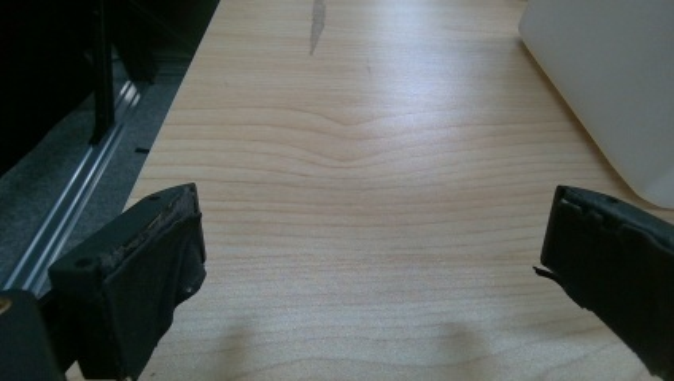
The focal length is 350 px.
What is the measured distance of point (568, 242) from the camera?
0.243 feet

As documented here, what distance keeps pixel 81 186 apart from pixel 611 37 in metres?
1.036

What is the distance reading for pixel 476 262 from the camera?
120 millimetres

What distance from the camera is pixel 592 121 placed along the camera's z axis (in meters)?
0.161

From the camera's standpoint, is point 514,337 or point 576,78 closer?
point 514,337

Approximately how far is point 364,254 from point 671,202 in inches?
4.86

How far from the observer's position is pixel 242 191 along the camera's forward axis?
0.135 meters

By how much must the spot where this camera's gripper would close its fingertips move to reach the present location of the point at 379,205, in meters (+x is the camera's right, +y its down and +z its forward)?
(0.006, -0.001, 0.022)

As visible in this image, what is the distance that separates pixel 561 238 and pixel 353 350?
62 millimetres

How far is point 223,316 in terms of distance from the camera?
103 millimetres

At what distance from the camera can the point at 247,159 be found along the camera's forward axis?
14.6cm

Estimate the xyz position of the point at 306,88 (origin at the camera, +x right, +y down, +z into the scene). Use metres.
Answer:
(-0.015, -0.054, 0.181)

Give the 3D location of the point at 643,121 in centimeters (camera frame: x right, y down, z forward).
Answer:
(12.2, -2.7, 13.6)

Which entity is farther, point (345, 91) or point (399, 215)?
point (345, 91)

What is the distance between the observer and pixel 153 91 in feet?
3.658

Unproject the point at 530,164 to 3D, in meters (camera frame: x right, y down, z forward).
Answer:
(0.088, -0.011, 0.154)

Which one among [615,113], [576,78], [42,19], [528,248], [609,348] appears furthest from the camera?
[42,19]

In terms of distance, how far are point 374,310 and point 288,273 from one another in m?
0.030

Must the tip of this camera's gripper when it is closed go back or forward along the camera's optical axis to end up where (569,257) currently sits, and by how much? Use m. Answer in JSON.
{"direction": "back", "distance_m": 0.038}

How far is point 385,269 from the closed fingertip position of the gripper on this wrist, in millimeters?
22

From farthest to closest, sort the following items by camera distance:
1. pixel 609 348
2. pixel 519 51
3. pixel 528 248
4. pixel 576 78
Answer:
pixel 519 51
pixel 576 78
pixel 528 248
pixel 609 348

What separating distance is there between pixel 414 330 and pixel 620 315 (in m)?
0.053

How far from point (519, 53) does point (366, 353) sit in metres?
0.211

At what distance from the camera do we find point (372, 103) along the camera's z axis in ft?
0.576

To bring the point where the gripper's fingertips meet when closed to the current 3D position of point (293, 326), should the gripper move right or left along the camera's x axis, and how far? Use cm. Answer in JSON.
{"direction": "left", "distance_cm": 2.3}

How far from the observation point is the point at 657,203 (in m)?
0.136

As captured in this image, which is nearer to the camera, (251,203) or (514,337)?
(514,337)
